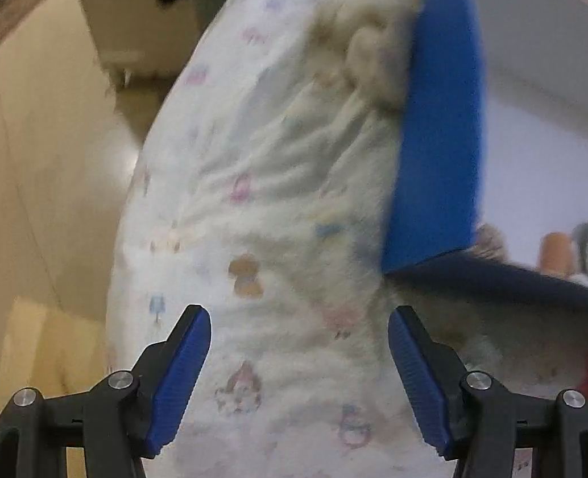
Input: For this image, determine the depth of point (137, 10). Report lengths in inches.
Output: Looks like 24.9 inches.
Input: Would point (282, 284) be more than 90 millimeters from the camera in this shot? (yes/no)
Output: yes
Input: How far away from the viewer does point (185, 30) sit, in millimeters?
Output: The camera is 682 millimeters from point (185, 30).
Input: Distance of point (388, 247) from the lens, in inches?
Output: Roughly 8.7 inches from the viewpoint.
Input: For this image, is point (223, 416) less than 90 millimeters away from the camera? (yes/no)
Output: no
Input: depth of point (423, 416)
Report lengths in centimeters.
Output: Roughly 7.6 centimeters from the viewpoint.
